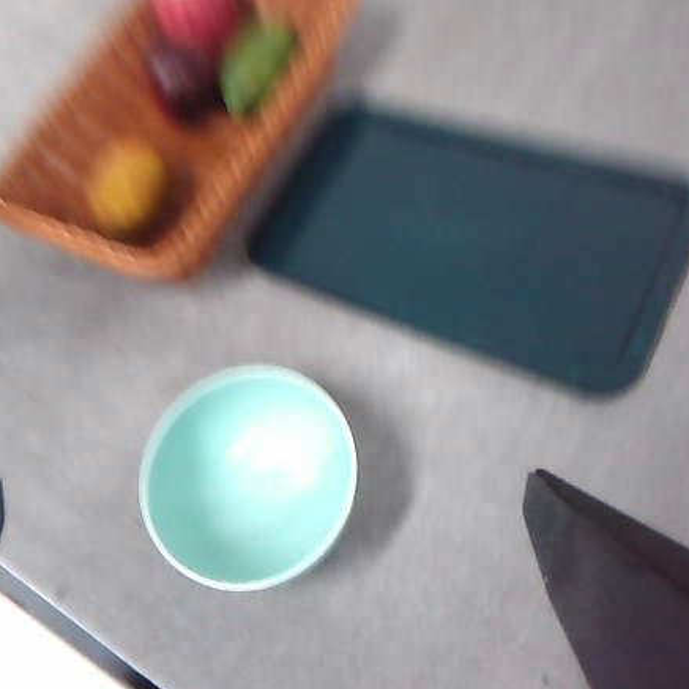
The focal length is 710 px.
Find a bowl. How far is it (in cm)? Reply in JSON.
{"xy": [246, 476], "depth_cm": 42.7}
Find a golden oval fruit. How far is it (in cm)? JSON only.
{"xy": [130, 185], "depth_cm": 50.8}
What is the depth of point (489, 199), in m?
0.481
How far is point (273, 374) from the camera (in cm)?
40.4
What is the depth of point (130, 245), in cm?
53.3
